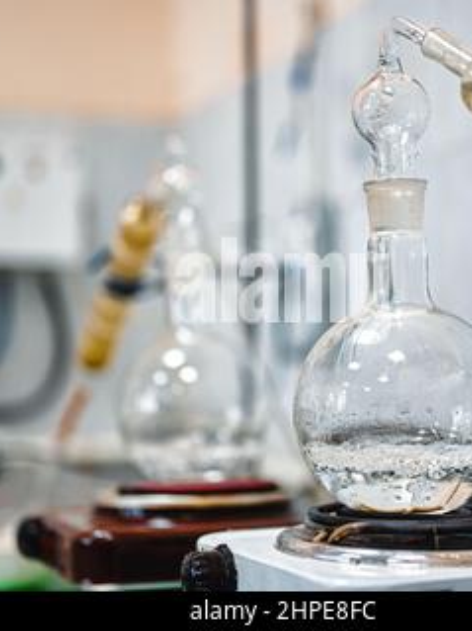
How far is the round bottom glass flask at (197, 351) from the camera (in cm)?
127.6
